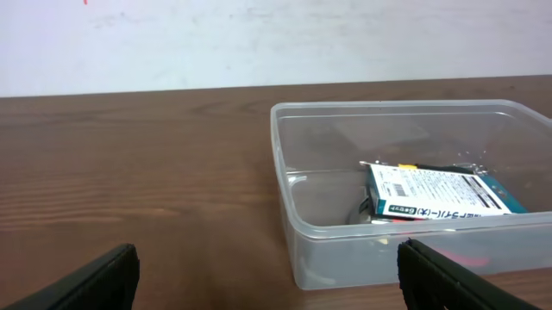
Prompt: Which direction and how far sideways to align the fingertips with the container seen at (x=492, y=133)? (Unit: metres)
Response: Around 0.281 meters right.

Prompt: remaining fingertip advance to the container? (Unit: metres)
Response: The container is 0.268 meters ahead.

